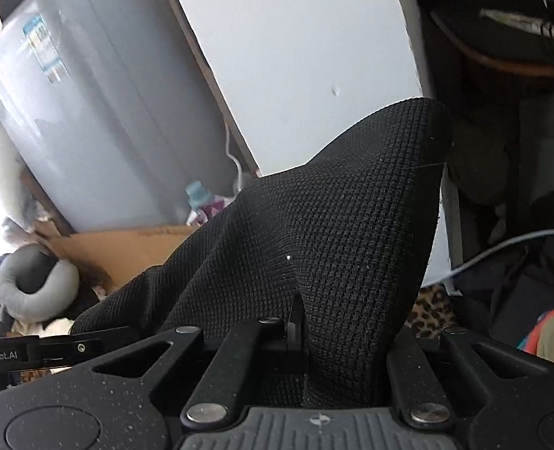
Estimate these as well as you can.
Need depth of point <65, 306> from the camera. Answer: 97.0 cm.
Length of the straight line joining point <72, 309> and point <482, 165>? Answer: 111.4 cm.
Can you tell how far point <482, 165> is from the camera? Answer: 66.7 cm.
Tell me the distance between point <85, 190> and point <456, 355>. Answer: 95.0 cm.
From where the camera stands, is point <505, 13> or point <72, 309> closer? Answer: Point <505, 13>.
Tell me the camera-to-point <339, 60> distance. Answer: 38.4 cm.
